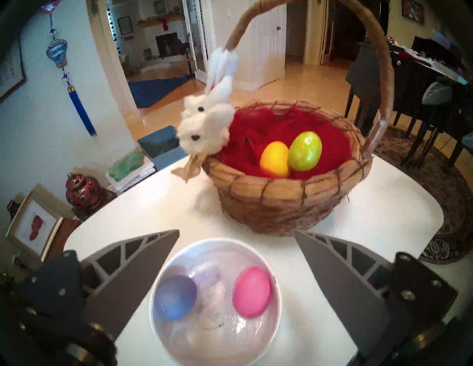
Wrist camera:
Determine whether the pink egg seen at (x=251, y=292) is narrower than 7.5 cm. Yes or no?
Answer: yes
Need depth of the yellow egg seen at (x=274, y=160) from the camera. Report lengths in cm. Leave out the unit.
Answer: 20.9
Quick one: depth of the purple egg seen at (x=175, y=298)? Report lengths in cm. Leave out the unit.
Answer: 16.5
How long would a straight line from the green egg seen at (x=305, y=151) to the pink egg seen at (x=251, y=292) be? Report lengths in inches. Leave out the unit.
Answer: 6.1
